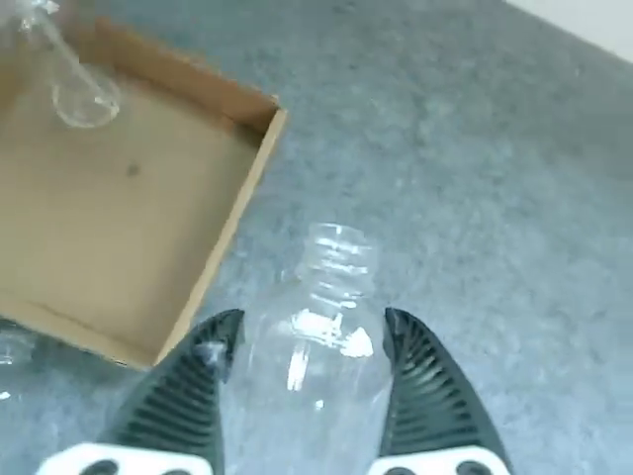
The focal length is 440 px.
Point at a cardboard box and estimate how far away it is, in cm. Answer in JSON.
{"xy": [122, 212], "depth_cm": 25.8}
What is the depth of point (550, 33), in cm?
34.7
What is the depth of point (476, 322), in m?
0.289
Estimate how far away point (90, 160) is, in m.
0.260
